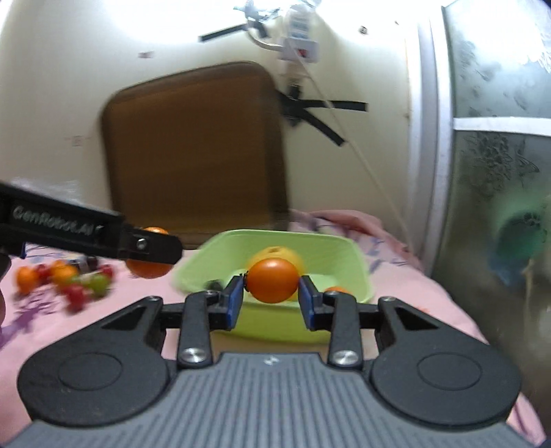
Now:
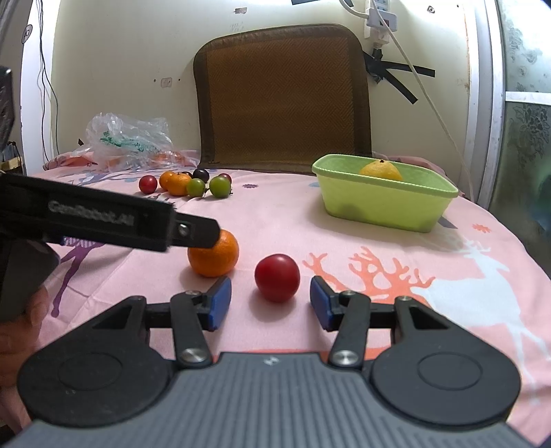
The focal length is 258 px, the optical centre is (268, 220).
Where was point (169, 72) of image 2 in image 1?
[80, 129]
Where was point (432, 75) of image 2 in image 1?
[363, 109]
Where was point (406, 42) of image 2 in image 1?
[331, 73]
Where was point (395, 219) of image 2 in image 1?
[282, 333]
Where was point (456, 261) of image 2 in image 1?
hidden
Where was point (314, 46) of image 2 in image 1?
[221, 91]
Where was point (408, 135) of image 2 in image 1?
[335, 184]
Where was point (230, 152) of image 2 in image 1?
[139, 218]
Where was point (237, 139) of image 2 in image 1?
[144, 203]
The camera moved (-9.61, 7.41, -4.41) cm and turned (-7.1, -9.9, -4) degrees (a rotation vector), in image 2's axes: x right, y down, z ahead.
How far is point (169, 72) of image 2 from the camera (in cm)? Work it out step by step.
Same point in image 1: (80, 129)
Lens distortion: too large to triangulate
Depth by eye ≈ 54.8 cm
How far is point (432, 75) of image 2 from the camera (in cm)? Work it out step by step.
Same point in image 1: (363, 109)
Lens distortion: too large to triangulate
Depth by eye ≈ 43.4 cm
